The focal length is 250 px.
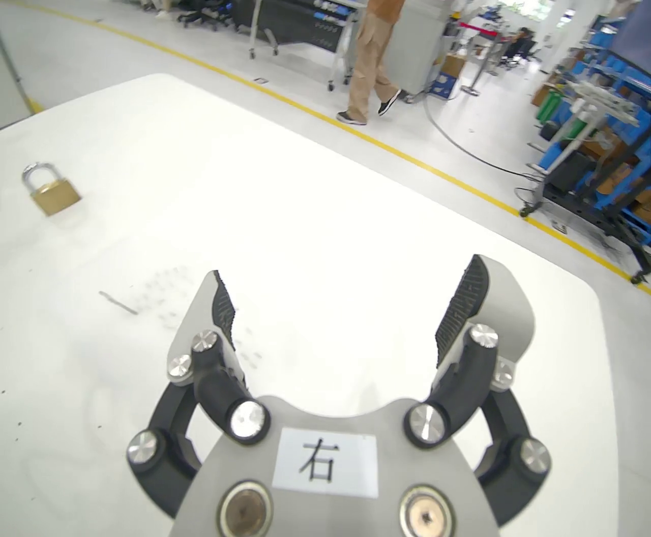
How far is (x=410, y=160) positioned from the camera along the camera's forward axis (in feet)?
6.477

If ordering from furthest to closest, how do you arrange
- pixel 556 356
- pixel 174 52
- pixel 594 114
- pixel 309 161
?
pixel 174 52 > pixel 594 114 > pixel 309 161 > pixel 556 356

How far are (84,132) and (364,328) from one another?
1.776 feet

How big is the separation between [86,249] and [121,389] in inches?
6.66

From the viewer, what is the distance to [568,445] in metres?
0.231

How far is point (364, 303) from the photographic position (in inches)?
11.09

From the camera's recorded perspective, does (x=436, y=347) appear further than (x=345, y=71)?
No

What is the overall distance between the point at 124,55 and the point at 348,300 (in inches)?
141.06

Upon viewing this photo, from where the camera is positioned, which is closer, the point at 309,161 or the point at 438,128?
the point at 309,161

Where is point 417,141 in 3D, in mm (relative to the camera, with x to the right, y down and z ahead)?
(752, -1038, 2199)

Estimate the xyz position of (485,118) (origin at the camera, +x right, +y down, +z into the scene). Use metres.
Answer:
(1.896, -1.730, 2.995)

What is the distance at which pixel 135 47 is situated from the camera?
2.367m

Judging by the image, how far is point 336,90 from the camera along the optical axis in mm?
2523

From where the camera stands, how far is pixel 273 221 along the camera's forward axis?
1.074 ft

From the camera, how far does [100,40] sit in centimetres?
233.7

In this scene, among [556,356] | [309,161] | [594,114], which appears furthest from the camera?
[594,114]

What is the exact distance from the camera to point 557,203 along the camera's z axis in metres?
1.784

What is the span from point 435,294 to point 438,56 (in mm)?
3391

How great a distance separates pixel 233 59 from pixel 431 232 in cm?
330.7

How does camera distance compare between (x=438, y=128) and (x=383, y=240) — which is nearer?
(x=383, y=240)

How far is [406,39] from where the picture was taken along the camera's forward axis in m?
2.409

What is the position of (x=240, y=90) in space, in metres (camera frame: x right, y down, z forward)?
(-0.864, -1.518, 2.143)

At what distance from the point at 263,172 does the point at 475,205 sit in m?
1.798
